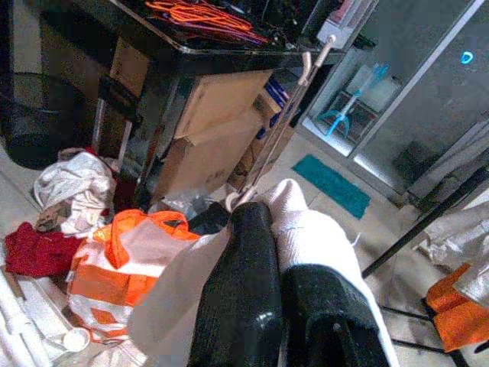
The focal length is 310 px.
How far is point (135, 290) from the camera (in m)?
0.66
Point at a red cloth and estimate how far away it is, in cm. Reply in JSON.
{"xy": [36, 254], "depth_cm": 84.1}
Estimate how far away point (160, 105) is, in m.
0.74
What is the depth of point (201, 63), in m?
0.72
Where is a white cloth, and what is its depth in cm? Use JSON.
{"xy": [80, 181], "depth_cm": 96.4}
